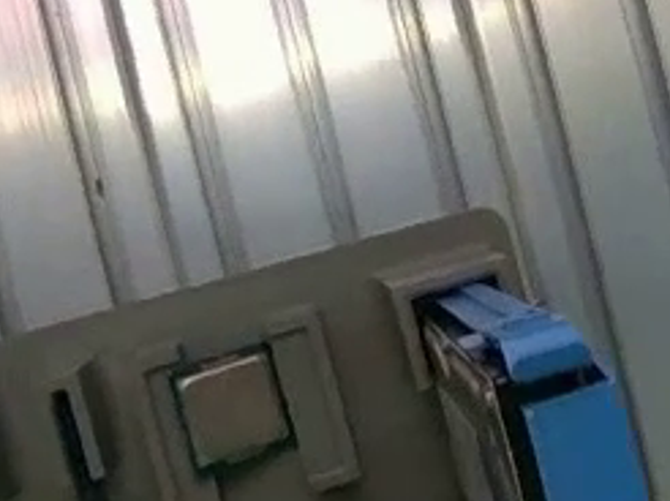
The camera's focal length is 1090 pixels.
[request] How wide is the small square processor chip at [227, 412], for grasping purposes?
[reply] Around 3.2 cm.
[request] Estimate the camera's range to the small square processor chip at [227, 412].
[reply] Around 35.7 cm.
